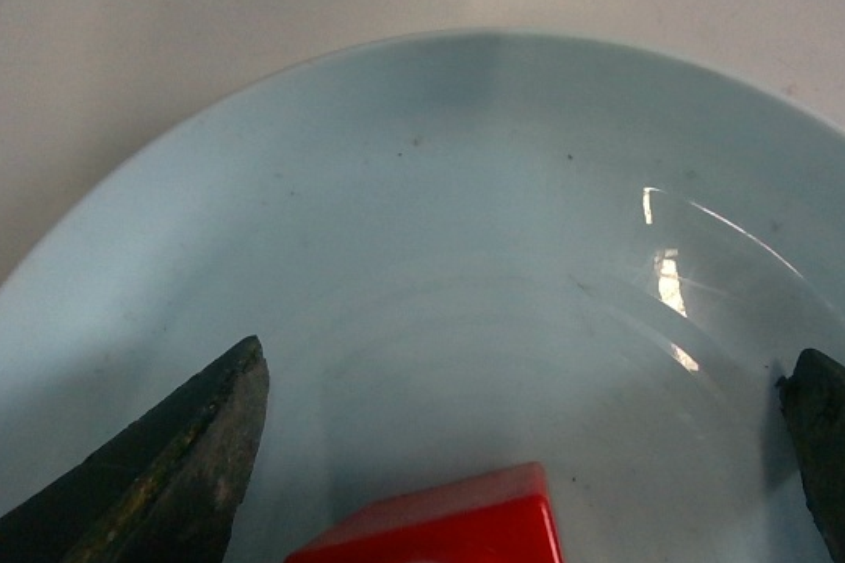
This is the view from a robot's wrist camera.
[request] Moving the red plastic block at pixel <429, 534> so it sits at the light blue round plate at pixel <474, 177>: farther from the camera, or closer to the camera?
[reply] farther
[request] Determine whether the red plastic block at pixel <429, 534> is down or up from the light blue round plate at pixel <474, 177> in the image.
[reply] down
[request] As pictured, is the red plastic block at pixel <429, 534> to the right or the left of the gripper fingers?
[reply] left
